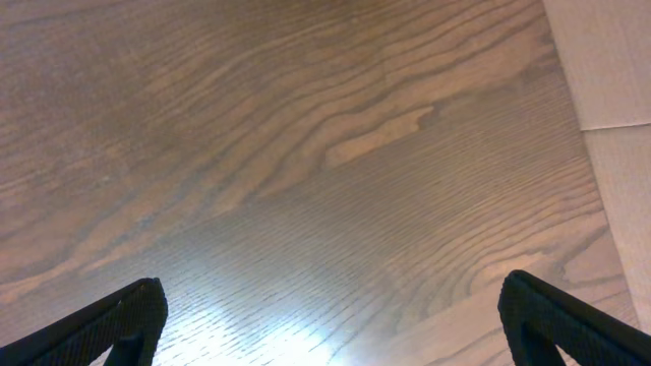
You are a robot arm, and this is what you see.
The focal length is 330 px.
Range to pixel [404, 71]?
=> 31.2 cm
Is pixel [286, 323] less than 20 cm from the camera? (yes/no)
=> no
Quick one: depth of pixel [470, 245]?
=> 33.5 cm
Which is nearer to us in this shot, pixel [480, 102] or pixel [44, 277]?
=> pixel [44, 277]
